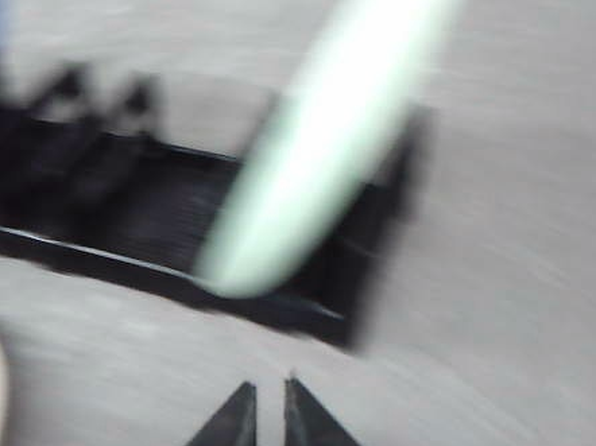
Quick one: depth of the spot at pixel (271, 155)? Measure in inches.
8 inches
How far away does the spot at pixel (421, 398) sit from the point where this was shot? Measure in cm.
29 centimeters
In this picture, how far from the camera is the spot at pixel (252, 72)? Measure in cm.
51 centimeters
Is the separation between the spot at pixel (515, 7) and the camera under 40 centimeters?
no
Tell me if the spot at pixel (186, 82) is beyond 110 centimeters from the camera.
no
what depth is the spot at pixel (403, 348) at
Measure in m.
0.31 meters
